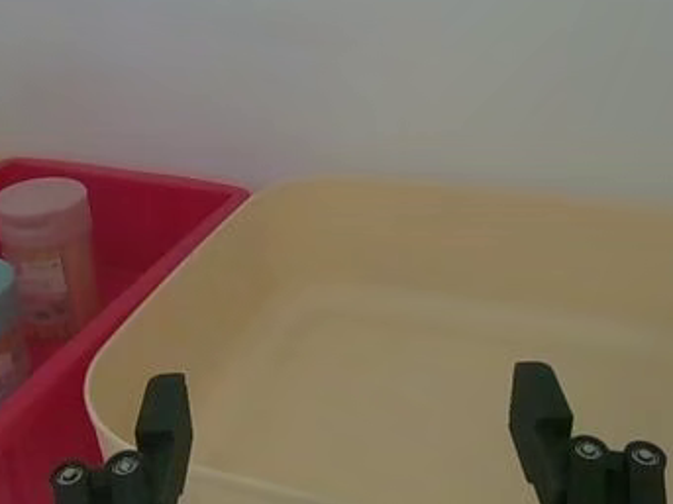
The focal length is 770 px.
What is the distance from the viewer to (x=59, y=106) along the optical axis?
0.50 m

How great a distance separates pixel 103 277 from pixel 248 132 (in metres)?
0.13

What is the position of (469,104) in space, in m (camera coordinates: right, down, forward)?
(0.076, -0.085, 0.441)

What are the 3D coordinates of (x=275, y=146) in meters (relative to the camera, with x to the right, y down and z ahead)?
(-0.038, -0.067, 0.481)

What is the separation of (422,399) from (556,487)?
251 millimetres

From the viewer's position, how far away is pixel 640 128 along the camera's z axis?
42.2cm

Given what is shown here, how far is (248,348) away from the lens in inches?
16.74

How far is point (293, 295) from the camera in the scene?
468mm

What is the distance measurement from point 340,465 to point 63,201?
200mm

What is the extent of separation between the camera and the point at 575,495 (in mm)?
144

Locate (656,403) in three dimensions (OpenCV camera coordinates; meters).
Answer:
(0.158, 0.075, 0.387)

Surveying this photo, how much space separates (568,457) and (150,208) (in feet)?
1.20

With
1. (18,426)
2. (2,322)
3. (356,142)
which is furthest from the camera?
(356,142)

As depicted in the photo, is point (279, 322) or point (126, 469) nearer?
point (126, 469)

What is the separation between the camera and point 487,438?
374mm

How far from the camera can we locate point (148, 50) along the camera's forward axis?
0.47m

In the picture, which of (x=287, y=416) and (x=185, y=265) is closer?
(x=185, y=265)

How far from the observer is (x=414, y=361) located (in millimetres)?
425

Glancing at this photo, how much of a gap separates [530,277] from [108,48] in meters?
0.29

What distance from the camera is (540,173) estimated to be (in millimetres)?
444

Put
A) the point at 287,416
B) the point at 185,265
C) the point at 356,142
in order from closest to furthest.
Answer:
the point at 185,265
the point at 287,416
the point at 356,142

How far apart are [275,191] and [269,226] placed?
21 millimetres

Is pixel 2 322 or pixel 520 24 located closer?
pixel 2 322
